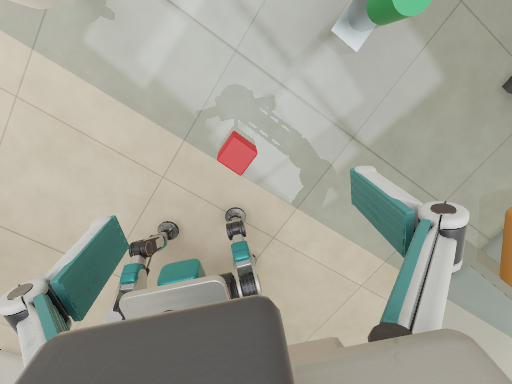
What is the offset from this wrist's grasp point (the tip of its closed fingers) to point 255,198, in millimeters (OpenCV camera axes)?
(10, 20, 1103)

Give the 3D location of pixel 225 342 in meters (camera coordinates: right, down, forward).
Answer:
(-0.003, 0.016, 0.030)

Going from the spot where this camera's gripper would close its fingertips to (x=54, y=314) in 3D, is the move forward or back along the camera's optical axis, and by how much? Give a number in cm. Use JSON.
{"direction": "back", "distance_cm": 7.2}

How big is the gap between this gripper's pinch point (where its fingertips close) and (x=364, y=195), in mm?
75

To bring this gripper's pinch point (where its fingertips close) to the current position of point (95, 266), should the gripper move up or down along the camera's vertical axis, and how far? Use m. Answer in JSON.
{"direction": "down", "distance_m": 0.028}

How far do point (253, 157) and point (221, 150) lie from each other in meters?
0.044

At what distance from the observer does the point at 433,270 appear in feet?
0.297

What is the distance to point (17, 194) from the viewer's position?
46.92 inches

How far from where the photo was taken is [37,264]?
4.389 ft

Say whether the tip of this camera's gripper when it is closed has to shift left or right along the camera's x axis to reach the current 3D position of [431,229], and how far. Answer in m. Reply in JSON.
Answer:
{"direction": "right", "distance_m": 0.077}

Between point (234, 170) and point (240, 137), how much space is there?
0.147ft

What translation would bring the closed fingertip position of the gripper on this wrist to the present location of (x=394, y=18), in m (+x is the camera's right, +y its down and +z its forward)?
(0.165, -0.202, 0.132)

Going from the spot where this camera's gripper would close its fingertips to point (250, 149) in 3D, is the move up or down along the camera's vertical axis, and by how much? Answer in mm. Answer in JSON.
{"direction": "up", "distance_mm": 65}

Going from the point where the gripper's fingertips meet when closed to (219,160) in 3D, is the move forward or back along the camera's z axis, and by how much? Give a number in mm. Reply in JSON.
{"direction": "forward", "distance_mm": 185}

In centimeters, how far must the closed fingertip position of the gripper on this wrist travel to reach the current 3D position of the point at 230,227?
84.3

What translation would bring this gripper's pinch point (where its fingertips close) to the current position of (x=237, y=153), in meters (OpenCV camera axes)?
(-0.011, -0.060, 0.182)

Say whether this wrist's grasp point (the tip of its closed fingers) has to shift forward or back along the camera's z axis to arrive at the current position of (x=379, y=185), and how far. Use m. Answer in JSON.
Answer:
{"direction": "back", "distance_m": 0.034}

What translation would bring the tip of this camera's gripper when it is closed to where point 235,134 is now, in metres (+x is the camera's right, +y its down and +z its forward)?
(-0.014, -0.085, 0.188)

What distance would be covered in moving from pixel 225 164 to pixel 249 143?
1.77 inches

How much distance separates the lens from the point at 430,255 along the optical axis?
9.2 cm
